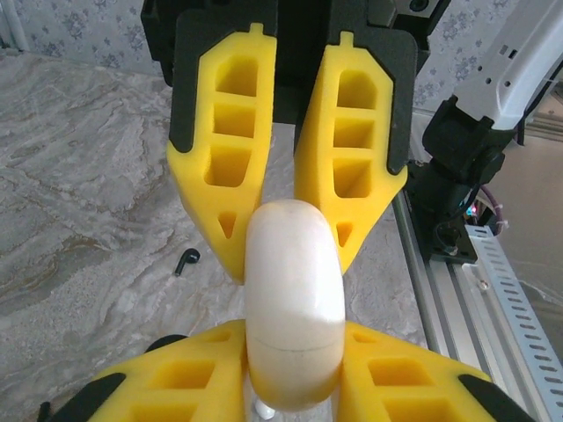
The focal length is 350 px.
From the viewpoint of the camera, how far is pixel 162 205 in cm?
40.3

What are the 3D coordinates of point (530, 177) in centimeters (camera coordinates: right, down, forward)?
(42.9, -6.0, 59.9)

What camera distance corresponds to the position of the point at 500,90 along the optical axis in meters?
0.34

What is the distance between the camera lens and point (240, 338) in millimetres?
76

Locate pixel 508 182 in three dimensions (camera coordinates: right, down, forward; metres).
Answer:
(0.375, -0.049, 0.575)

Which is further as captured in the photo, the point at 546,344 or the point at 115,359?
the point at 546,344

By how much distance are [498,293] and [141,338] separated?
38.4 centimetres

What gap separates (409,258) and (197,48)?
38.1 centimetres

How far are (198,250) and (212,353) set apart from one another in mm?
306

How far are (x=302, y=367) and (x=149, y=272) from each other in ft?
1.00

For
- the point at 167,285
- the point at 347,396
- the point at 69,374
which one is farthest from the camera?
the point at 167,285

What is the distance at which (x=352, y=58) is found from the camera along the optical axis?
0.305 ft

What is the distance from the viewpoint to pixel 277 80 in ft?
0.44

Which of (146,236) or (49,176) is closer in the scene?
(146,236)

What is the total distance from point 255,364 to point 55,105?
23.00 inches

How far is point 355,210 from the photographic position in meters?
0.09

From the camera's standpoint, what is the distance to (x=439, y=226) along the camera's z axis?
0.44 meters

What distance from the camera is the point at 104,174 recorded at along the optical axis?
423 mm

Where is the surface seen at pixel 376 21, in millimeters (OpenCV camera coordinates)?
(25, -53, 95)

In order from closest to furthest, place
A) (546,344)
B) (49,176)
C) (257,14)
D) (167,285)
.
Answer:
(257,14)
(167,285)
(546,344)
(49,176)

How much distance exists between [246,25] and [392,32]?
4.0 cm

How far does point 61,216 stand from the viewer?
365mm

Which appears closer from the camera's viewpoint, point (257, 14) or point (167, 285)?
point (257, 14)
